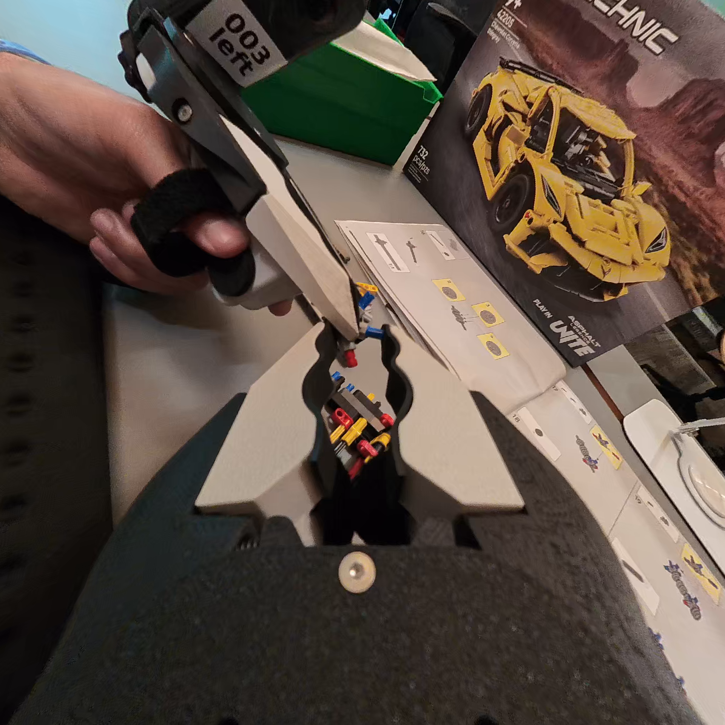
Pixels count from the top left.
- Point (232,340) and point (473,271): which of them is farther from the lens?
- Point (473,271)
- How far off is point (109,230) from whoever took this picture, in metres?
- Around 0.15 m
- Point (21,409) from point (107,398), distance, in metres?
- Around 0.03 m
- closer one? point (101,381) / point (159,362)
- Point (101,381)
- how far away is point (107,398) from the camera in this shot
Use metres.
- Around 0.16 m
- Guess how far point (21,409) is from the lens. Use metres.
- Around 0.13 m
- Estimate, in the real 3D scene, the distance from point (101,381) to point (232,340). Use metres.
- Around 0.07 m
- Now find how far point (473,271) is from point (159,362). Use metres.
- Around 0.37 m
